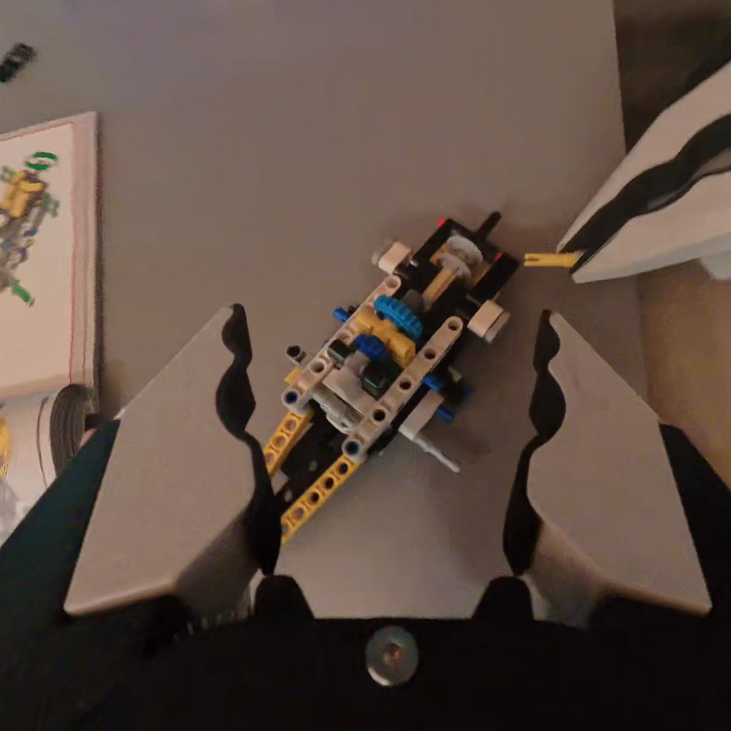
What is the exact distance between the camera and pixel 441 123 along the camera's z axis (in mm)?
244

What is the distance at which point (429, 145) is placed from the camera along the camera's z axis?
0.24 metres

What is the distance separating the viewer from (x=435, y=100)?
0.25 metres

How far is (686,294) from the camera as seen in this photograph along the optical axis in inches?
8.90

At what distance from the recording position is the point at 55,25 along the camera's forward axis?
324 mm

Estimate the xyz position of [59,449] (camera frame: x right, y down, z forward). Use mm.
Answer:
(-142, 38, 224)

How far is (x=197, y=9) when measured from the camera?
0.30m

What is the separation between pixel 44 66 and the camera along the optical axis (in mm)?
316

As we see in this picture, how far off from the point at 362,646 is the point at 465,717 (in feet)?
0.04

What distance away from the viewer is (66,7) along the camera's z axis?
0.33 m

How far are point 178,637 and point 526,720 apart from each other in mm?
45

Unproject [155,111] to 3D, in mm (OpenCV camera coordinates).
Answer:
(-130, -162, 288)

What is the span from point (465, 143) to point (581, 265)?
0.12 meters

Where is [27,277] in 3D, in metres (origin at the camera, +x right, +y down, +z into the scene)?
(-0.195, -0.053, 0.277)

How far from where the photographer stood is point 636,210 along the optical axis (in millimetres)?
164

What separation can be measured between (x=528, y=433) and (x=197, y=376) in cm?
15.2
